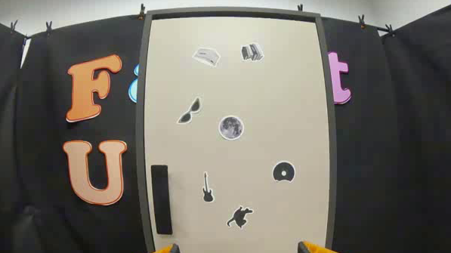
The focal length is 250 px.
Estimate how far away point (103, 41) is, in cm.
92.2
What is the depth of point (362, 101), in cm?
106.1
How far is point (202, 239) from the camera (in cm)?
41.6
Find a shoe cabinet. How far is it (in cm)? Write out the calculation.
Pixel: (237, 165)
Edge pixels: (138, 173), (335, 165)
Size in pixels = sqrt((335 - 138)^2 + (173 - 165)^2) = 197 px
True size: about 35.4 cm
Distance from the camera = focal length * true size / size in pixels = 250 * 35.4 / 197 = 44.9 cm
